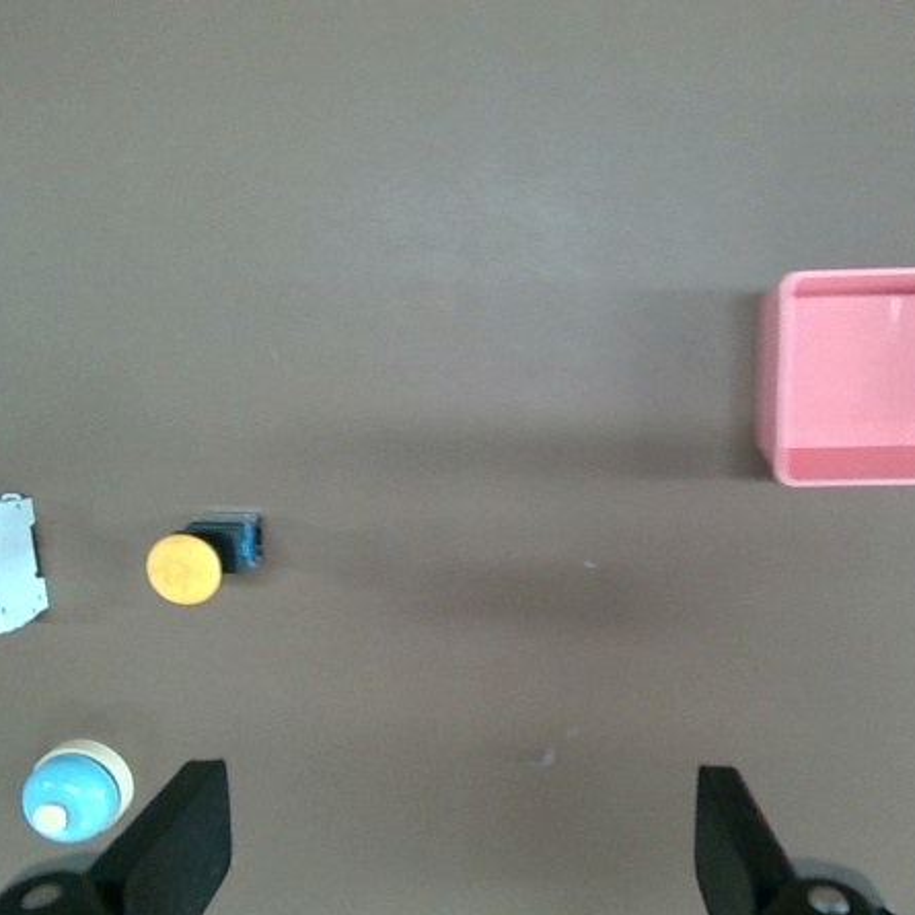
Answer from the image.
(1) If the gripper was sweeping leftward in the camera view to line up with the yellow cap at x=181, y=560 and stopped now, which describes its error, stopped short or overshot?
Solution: stopped short
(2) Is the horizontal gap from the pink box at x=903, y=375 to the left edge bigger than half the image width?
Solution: yes
